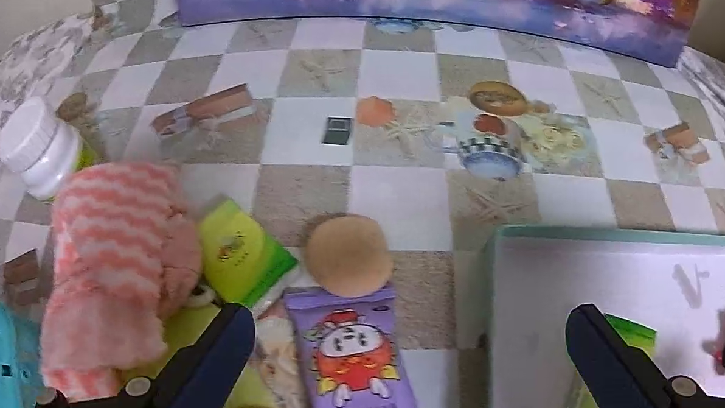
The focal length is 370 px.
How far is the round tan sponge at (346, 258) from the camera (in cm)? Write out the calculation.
True span: about 5.1 cm
Endpoints: (341, 213), (352, 297)
Apparent span = sqrt((352 - 341)^2 + (297 - 213)^2) = 85 px
Depth = focal length * true span / apparent span = 370 * 5.1 / 85 = 22.2 cm
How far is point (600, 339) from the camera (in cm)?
8.4
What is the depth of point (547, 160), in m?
0.274
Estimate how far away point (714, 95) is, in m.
0.364
